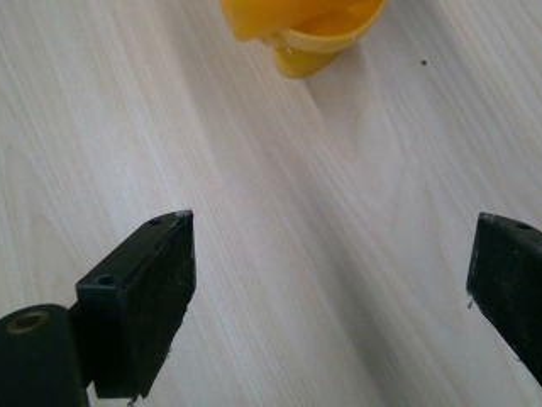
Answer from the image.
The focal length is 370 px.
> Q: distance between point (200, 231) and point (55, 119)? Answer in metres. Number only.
0.106
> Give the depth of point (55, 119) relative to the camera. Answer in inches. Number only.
8.3
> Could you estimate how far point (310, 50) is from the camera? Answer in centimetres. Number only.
15.1
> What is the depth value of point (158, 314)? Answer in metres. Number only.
0.078
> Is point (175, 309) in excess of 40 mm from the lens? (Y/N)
Y
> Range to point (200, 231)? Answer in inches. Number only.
7.6
